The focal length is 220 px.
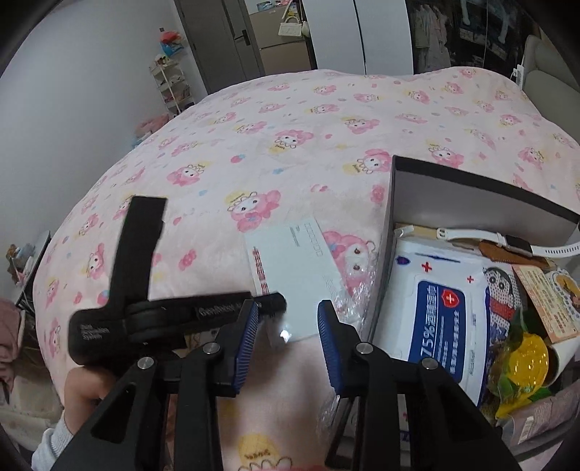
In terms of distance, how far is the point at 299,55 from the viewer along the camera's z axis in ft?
4.42

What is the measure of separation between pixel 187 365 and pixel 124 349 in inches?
1.98

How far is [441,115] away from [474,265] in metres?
0.56

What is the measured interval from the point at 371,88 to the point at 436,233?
63.9 cm

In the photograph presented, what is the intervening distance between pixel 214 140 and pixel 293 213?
391 mm

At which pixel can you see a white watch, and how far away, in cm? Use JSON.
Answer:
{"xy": [468, 234], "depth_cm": 19.0}

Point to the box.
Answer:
(394, 203)

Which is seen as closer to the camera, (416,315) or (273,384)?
(416,315)

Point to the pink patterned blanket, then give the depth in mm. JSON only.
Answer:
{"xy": [253, 126], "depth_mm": 526}

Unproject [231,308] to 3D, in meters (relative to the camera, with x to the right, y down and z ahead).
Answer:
(-0.032, 0.036, 0.127)

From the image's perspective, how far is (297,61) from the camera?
140.4 cm

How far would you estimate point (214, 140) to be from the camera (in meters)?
0.53

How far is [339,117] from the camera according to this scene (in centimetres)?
46.7

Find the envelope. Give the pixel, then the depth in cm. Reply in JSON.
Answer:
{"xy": [304, 275], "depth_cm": 23.3}

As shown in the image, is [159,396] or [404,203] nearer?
[159,396]

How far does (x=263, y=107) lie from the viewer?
2.048 ft

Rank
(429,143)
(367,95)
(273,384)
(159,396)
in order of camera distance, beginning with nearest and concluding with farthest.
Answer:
(159,396) < (273,384) < (429,143) < (367,95)

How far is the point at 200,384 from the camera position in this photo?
0.06 metres

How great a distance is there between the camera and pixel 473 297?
0.417 ft

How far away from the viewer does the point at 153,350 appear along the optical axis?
0.309ft

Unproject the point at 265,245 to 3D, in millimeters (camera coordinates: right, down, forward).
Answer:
(-25, -4, 269)
